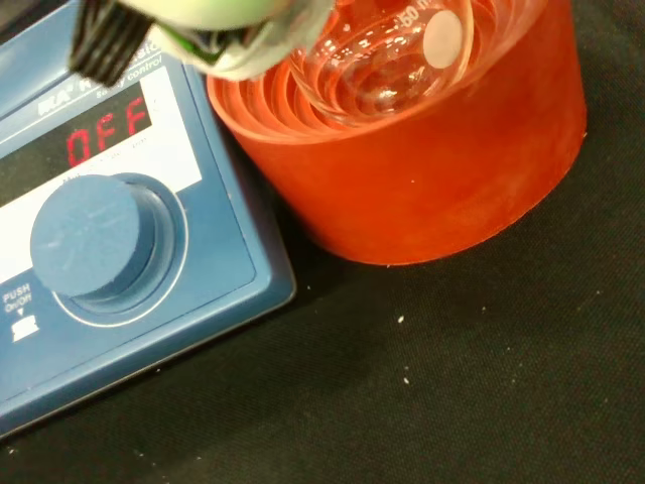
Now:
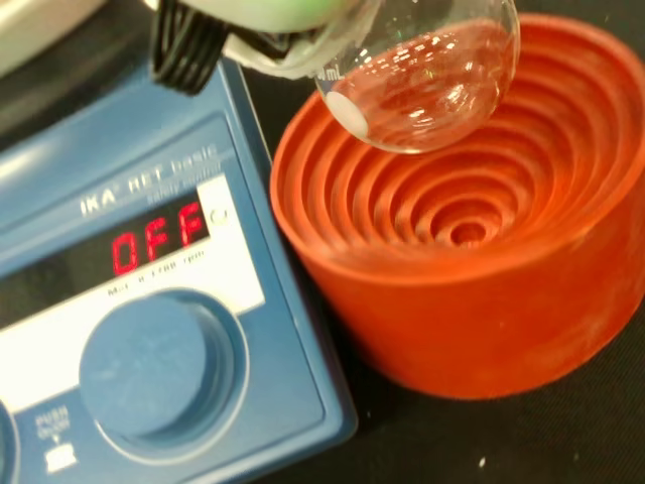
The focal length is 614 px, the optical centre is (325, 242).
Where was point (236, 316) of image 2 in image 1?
[176, 194]
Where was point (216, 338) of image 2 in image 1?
[156, 214]
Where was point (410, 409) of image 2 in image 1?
[349, 280]
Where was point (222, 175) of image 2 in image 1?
[162, 67]
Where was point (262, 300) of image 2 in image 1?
[200, 179]
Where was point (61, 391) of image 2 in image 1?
[24, 271]
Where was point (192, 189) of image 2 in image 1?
[136, 82]
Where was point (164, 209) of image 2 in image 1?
[112, 103]
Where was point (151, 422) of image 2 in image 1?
[93, 284]
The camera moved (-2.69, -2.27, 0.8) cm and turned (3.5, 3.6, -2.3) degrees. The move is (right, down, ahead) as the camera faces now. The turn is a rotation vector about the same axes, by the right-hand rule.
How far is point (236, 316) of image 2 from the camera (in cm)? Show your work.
Same point in image 1: (176, 194)
Lens distortion: small
With the camera's turn undone = (176, 194) rotated by (-3.5, -3.6, 2.3) degrees = (136, 224)
Disparity in x = 136 - 236 = -100 px
Pixels from centre = 136 - 325 = -189 px
Depth = (focal length · move right - pixels from centre · move ahead) / disparity = (614 · (-2.69) - (-189) · 0.8) / (-100) = (-1651.66 - (-151.2)) / (-100) = -1500.46 / (-100) = 15.0 cm
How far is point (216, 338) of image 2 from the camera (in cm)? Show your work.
Same point in image 1: (156, 214)
Lens distortion: small
With the camera's turn undone = (156, 214) rotated by (-3.5, -3.6, 2.3) degrees = (114, 244)
Disparity in x = 114 - 216 = -102 px
Pixels from centre = 114 - 325 = -211 px
Depth = (focal length · move right - pixels from centre · move ahead) / disparity = (614 · (-2.69) - (-211) · 0.8) / (-102) = (-1651.66 - (-168.8)) / (-102) = -1482.86 / (-102) = 14.5 cm
